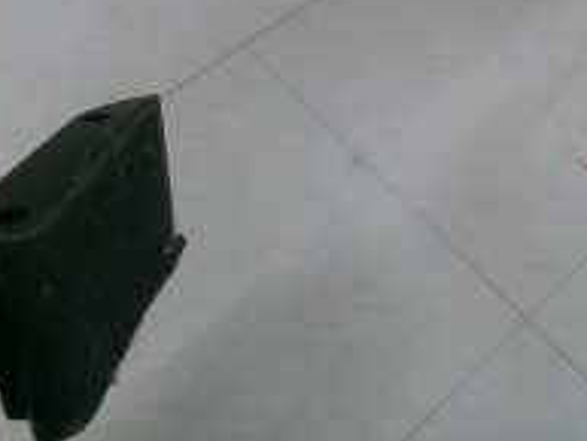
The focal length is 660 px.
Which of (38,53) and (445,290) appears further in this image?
(38,53)

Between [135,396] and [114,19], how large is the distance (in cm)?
9.3

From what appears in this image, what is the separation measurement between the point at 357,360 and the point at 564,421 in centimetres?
4.1

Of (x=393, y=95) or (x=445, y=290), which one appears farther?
(x=393, y=95)

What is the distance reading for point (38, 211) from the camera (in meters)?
0.075

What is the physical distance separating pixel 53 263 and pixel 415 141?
95 mm

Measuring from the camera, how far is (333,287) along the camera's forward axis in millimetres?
136

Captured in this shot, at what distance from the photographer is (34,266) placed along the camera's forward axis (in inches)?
2.87

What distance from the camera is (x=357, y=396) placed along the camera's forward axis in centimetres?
12.7

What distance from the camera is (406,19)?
0.544 ft

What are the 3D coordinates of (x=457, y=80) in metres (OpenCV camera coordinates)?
(0.040, -0.034, 0.157)

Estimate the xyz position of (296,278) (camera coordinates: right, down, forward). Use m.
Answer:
(0.001, 0.012, 0.137)

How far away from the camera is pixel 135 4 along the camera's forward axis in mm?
170

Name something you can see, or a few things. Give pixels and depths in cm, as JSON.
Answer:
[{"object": "desk", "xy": [360, 214], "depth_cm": 14.3}]

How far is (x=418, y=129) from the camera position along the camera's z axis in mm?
152

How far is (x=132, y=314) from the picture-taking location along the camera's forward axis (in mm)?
96

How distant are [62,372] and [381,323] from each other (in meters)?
0.070

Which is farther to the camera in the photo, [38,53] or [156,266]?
[38,53]
